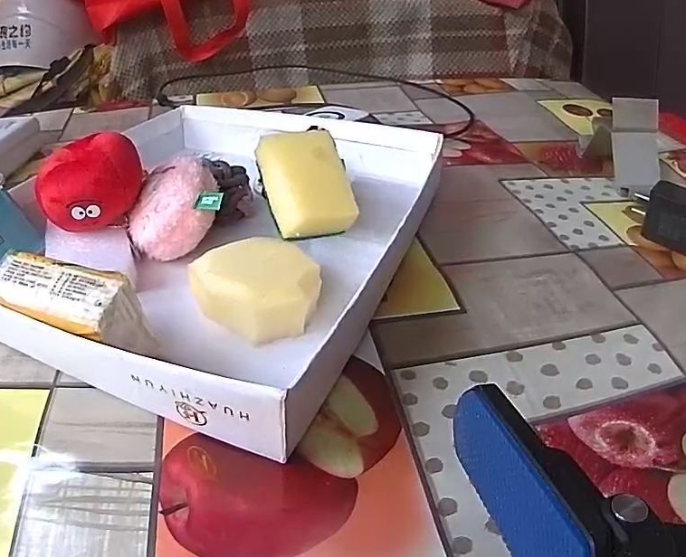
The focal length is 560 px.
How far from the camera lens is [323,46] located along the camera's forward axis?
0.773 metres

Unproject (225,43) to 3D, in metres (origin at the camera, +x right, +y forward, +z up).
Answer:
(-0.154, 0.713, 0.326)

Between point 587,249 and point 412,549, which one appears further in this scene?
point 587,249

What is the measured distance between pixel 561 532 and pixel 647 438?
0.182 meters

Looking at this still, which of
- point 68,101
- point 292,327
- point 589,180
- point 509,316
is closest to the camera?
point 292,327

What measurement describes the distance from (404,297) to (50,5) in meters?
0.800

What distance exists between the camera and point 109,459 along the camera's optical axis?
0.203m

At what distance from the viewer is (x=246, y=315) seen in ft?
0.827

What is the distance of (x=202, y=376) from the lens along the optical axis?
191 mm

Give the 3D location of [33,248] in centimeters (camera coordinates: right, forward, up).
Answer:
(-18.4, 29.7, 1.7)

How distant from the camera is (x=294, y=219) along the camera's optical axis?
292 mm

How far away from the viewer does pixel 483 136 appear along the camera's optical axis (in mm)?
552

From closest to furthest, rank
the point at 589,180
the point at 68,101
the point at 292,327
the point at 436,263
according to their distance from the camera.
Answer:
the point at 292,327, the point at 436,263, the point at 589,180, the point at 68,101

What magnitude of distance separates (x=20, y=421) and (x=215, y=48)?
64.4cm

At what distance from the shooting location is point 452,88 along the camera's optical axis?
0.681 metres

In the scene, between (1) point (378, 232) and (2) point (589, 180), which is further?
(2) point (589, 180)

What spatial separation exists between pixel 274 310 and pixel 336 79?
62.4 centimetres

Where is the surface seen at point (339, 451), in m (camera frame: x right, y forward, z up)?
(0.001, 0.219, -0.070)

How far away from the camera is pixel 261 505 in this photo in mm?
193

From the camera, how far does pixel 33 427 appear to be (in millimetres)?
210

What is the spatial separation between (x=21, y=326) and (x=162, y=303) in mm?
83

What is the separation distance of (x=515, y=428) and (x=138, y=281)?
256 mm
